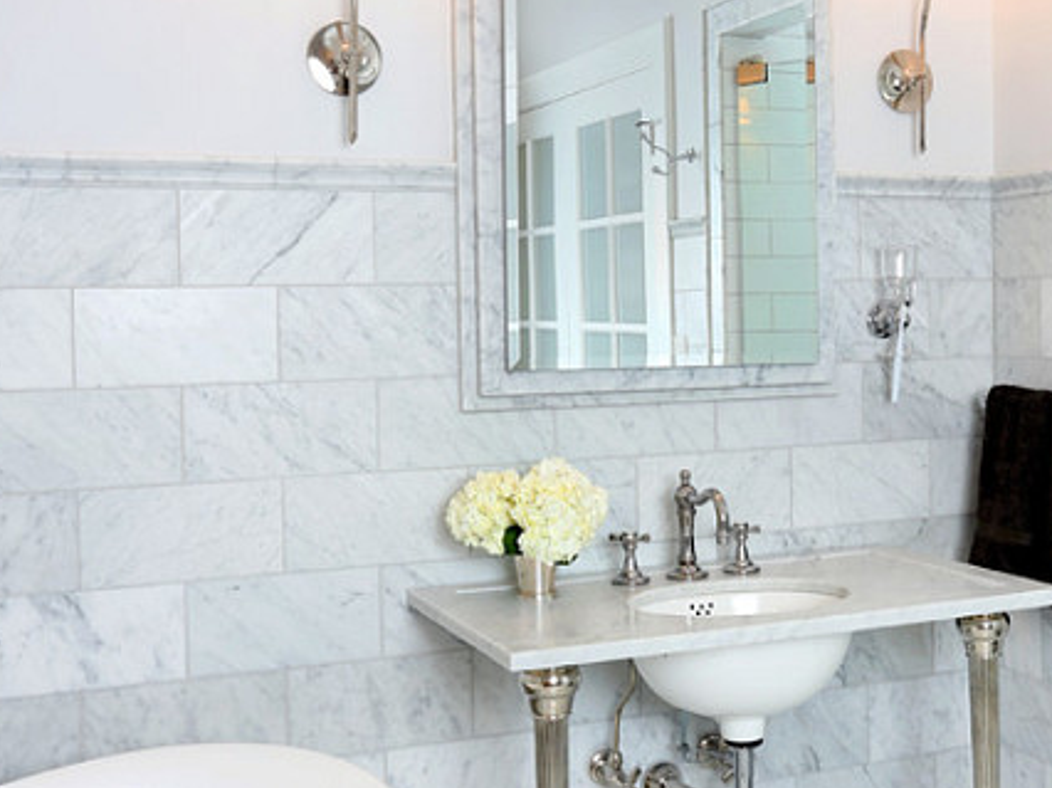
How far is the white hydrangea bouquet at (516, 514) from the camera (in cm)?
265.6
